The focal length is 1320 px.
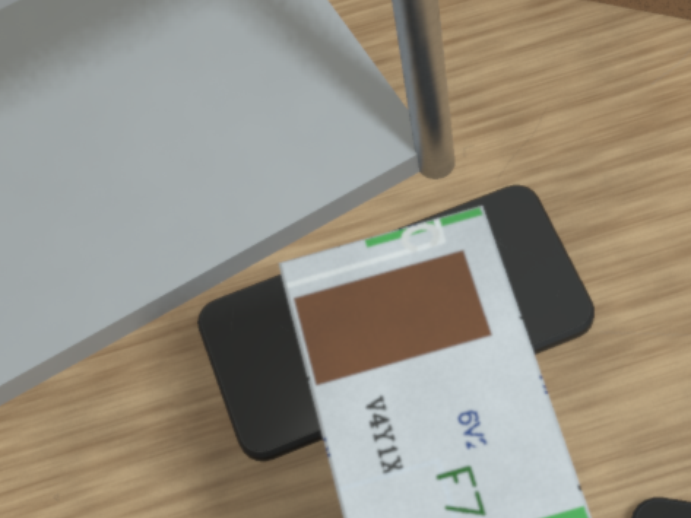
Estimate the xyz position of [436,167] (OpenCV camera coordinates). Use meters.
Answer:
(0.037, -0.037, 0.535)

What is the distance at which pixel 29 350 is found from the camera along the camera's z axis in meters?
0.516

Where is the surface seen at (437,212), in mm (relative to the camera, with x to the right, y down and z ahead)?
(37, -19, 537)

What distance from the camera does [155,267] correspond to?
526 mm

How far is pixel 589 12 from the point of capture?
57.2 centimetres

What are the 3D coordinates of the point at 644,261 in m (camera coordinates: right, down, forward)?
(0.117, 0.001, 0.515)

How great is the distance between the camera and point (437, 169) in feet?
1.763

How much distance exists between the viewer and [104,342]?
52.5 cm

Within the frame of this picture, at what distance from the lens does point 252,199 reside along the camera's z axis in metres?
0.535

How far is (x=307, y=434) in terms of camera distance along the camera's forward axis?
1.614 feet

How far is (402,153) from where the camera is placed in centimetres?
53.5

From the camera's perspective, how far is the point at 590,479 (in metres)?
0.478
